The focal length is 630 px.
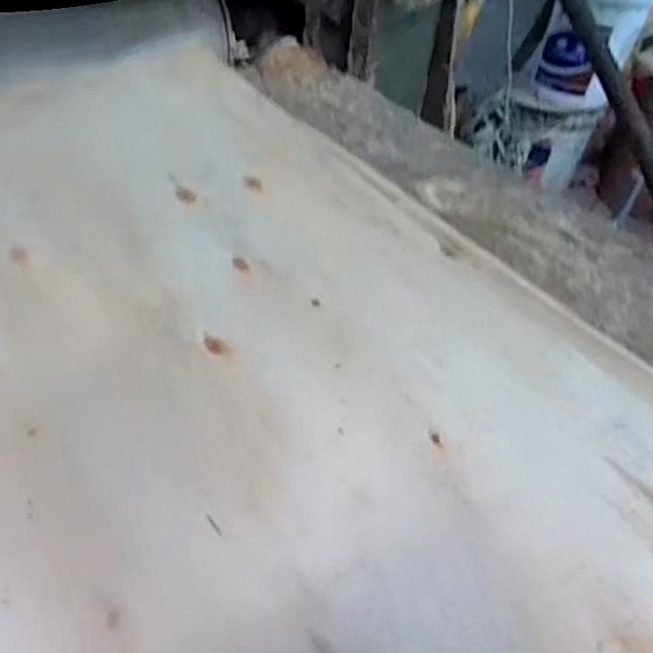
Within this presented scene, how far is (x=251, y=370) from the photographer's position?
675 millimetres

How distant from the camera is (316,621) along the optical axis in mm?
497

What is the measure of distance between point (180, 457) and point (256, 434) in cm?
8.0

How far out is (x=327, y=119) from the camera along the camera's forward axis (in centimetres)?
115.9

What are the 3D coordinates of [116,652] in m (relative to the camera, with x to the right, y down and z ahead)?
(-0.165, 0.256, 0.449)

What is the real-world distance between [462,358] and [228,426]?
0.27m

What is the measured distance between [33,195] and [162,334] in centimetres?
37.0

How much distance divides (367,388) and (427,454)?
96 millimetres

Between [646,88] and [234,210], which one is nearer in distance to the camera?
[234,210]

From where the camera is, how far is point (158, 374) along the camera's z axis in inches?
25.90

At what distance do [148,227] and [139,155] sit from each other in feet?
0.73

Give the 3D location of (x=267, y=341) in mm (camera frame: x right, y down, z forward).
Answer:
(-68, 18, 706)

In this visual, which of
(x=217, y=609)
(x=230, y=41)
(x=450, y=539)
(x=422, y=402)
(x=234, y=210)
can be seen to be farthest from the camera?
(x=230, y=41)

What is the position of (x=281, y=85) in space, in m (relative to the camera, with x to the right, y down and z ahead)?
(-0.090, -0.446, 1.253)

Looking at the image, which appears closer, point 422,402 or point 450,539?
point 450,539

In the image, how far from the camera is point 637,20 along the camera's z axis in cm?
210.4

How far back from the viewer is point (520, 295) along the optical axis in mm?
800

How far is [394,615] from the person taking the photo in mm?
504

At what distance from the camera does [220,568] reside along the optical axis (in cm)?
51.3

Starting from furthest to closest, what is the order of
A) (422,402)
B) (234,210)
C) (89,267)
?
(234,210)
(89,267)
(422,402)

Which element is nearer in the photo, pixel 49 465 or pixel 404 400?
pixel 49 465

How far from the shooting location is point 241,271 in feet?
2.58

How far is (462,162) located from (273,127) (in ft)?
1.01
